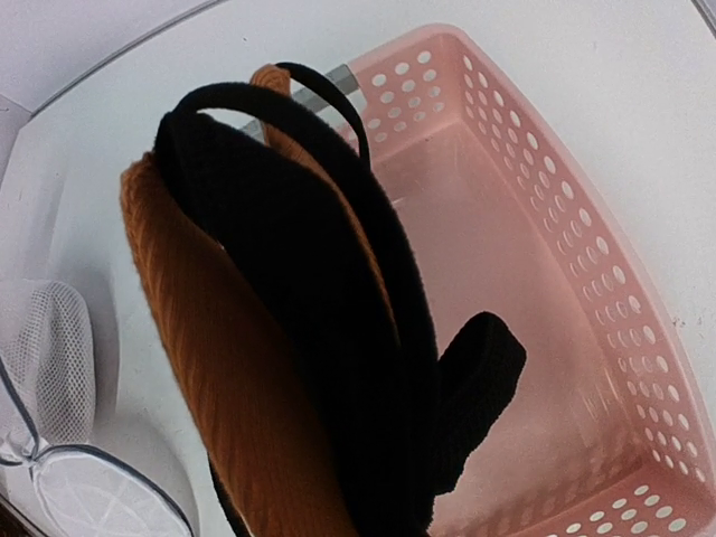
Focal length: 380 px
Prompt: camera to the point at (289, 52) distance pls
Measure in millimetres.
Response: 323 mm

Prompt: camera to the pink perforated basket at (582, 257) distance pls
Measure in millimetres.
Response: 170 mm

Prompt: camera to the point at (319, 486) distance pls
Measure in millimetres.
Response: 55 mm

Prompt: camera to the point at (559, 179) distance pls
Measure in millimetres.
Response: 156 mm

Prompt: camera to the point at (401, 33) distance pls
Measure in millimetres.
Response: 287 mm

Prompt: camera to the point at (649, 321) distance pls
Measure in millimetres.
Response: 126 mm

